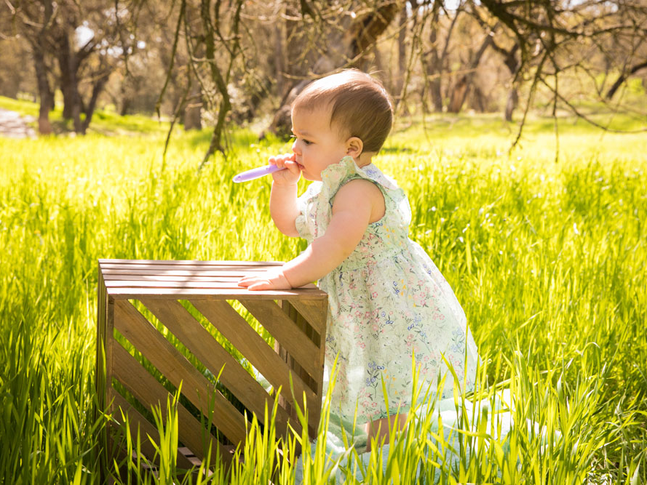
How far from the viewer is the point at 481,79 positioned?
97.4 ft

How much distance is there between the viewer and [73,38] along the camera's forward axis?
20689 mm

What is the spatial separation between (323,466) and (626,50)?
434 centimetres

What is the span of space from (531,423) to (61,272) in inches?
90.8

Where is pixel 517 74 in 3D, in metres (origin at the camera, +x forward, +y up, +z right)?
(4.76, 1.27, 1.47)

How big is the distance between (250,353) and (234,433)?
25cm

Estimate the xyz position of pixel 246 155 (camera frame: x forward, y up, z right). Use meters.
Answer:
(6.79, 0.94, -0.83)

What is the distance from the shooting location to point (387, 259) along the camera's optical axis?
6.77ft

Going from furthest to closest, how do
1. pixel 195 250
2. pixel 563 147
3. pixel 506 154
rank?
pixel 563 147
pixel 506 154
pixel 195 250

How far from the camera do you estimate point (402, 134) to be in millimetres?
15238

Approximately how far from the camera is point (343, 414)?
2.11 m

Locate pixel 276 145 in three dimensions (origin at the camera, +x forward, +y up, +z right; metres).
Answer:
(7.87, 1.22, -0.58)

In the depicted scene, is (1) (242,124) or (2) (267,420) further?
(1) (242,124)

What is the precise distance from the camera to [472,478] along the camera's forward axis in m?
1.35

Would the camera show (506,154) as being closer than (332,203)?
No

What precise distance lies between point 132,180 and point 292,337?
381cm

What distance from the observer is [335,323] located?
6.69 feet

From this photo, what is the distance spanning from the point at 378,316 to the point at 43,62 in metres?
16.1

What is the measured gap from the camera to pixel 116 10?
13.1ft

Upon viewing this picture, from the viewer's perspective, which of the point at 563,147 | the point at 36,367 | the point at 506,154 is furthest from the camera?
the point at 563,147

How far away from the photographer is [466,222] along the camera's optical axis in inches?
151

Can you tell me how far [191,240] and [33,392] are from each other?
5.05ft

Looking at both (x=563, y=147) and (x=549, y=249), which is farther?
(x=563, y=147)
